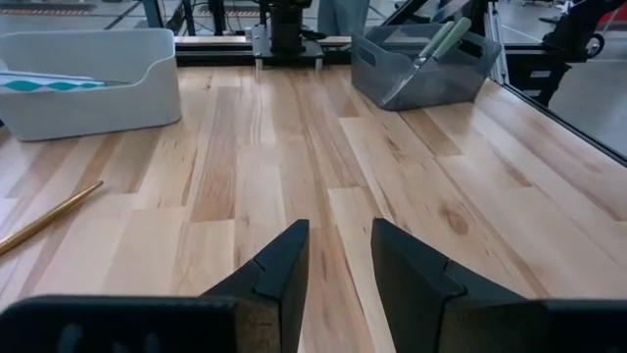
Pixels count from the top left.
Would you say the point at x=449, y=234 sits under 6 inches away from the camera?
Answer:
no
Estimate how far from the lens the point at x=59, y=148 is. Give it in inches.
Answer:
It's roughly 14 inches from the lens.
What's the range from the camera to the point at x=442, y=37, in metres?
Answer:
Approximately 0.50 metres.
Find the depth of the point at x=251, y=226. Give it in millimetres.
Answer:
It's about 273 millimetres away.
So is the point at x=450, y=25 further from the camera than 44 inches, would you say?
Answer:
no
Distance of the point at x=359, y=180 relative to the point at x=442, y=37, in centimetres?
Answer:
32 centimetres
